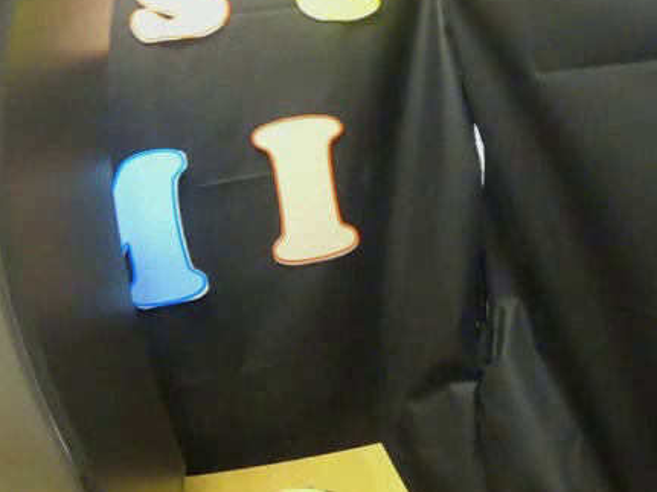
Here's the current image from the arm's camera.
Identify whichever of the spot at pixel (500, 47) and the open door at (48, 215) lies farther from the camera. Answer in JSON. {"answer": "spot at pixel (500, 47)"}
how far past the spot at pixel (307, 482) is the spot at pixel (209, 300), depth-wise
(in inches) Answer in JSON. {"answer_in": 5.3}
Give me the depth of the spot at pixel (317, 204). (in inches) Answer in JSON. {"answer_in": 37.2}
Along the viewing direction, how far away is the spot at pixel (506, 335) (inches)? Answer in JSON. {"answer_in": 33.6}
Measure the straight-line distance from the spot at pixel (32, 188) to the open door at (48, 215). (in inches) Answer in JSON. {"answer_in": 1.5}
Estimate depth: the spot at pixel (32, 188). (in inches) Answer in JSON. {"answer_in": 14.0}
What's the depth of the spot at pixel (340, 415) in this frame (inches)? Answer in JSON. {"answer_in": 37.9}
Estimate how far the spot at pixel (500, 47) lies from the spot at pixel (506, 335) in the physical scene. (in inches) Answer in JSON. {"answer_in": 24.3}
